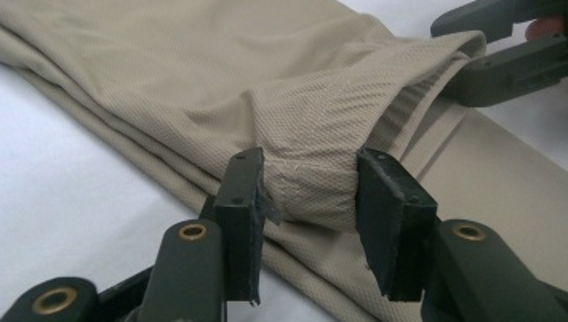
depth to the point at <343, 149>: 103 mm
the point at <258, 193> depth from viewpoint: 88 mm
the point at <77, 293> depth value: 55 mm
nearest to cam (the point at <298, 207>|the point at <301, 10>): The point at <298, 207>
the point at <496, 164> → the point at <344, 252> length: 110 mm
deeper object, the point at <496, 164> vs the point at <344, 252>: The point at <496, 164>
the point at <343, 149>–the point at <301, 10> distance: 148 mm
